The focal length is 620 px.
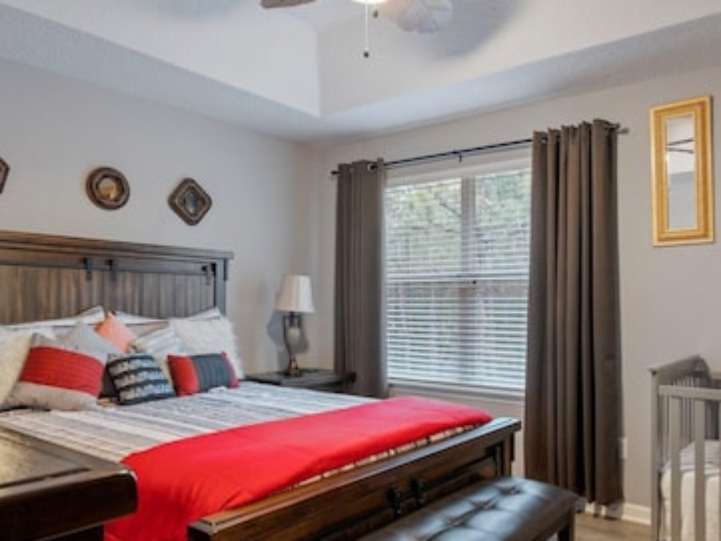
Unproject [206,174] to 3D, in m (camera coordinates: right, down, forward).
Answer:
(-1.00, -0.61, 4.27)

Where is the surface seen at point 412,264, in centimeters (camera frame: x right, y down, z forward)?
(38, -3, 436)

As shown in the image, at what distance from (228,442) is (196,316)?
2012 mm

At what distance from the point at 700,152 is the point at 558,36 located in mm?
929

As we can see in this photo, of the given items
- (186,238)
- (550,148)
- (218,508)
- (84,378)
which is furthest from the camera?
(186,238)

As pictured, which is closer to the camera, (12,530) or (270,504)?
(12,530)

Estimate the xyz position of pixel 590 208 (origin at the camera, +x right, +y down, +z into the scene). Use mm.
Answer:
(1267, -333, 3342)

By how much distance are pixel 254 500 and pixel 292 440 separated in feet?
1.47

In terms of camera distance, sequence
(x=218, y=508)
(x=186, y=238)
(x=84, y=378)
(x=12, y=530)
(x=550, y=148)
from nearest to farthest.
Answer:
(x=12, y=530) → (x=218, y=508) → (x=84, y=378) → (x=550, y=148) → (x=186, y=238)

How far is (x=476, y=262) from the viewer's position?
158 inches

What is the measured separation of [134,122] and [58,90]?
0.43m

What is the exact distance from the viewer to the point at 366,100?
387cm

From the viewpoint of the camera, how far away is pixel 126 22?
3173 mm

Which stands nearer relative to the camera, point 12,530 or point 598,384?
point 12,530

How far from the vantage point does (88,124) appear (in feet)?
12.1

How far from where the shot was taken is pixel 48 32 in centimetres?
306

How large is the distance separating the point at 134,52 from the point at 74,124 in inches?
26.4

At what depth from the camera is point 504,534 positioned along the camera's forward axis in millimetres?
1851

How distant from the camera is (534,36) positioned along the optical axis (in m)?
3.13

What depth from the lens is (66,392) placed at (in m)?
2.86

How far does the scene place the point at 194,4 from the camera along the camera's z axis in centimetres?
338

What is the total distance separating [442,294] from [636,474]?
167 cm
